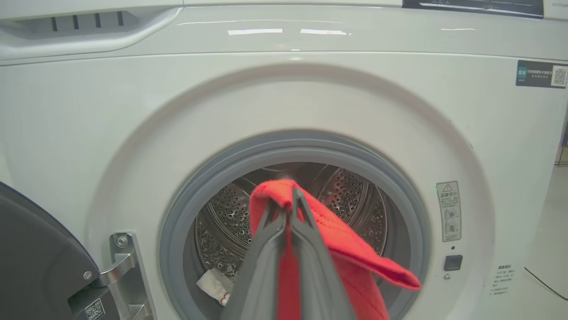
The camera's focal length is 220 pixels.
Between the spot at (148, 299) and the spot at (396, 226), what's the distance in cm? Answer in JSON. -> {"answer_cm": 31.1}
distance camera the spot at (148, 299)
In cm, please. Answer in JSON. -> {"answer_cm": 25.1}
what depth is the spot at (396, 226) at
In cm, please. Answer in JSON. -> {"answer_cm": 27.3}
